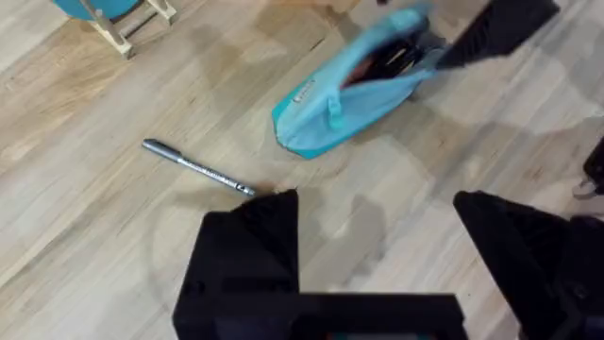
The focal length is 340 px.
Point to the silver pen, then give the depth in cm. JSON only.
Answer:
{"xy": [197, 169], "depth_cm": 40.1}

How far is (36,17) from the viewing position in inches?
16.07

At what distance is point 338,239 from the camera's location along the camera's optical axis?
0.419 m

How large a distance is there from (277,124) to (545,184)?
0.373 metres

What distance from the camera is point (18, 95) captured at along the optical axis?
1.290 feet

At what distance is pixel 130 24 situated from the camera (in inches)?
16.42

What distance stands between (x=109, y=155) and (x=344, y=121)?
0.273 meters

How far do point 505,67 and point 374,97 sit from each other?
246 mm

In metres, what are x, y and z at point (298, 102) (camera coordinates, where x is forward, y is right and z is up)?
(0.389, -0.001, 0.080)

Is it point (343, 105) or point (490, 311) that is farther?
point (490, 311)

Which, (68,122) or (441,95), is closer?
(68,122)

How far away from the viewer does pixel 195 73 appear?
42.4cm

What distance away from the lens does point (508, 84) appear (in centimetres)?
48.1

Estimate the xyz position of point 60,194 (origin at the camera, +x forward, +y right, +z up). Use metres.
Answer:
(0.385, -0.267, -0.023)

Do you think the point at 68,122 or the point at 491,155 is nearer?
the point at 68,122

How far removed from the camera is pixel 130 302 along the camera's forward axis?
37.8cm

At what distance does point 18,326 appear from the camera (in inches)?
14.22

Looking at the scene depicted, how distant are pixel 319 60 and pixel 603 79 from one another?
1.389ft
